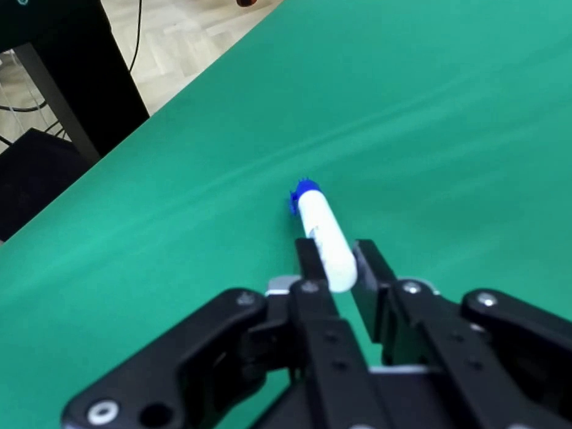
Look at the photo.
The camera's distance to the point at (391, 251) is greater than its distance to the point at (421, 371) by 0.153 m.
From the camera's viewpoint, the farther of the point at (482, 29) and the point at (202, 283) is the point at (482, 29).
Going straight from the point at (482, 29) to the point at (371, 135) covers 0.154 m.
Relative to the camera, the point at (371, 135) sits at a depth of 0.318 m.
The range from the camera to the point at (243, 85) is 0.387 m.
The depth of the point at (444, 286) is 0.233 m.
